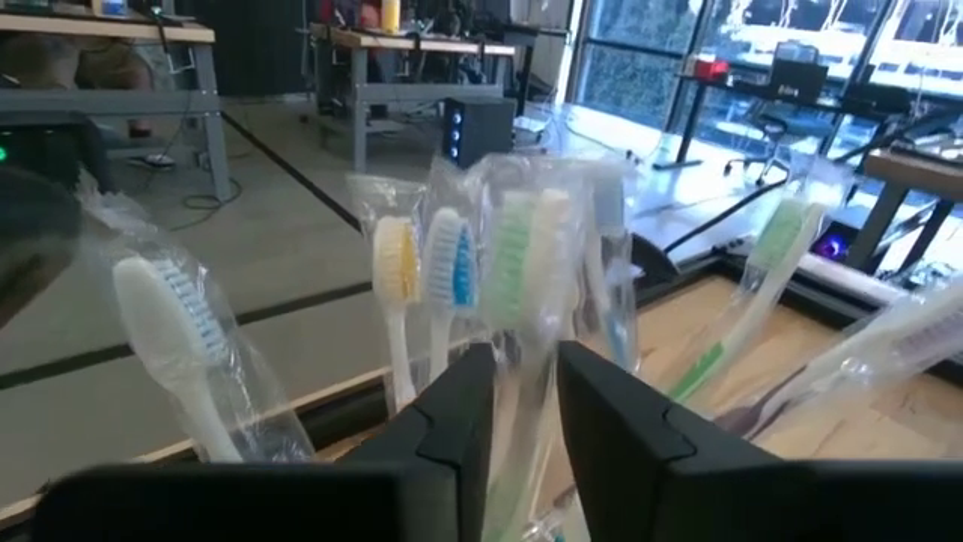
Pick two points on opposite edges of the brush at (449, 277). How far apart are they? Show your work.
Physical size ≈ 3.9 cm
Edges: (449, 208), (449, 347)
Apparent size = 347 - 208 = 139 px
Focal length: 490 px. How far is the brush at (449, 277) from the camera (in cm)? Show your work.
Depth = focal length · physical size / apparent size = 490 · 3.9 / 139 = 13.7 cm
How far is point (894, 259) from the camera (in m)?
2.137
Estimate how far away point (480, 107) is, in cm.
338.5
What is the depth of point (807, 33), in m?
3.532
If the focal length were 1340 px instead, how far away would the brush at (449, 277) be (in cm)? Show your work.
Depth = focal length · physical size / apparent size = 1340 · 3.9 / 139 = 37.6 cm
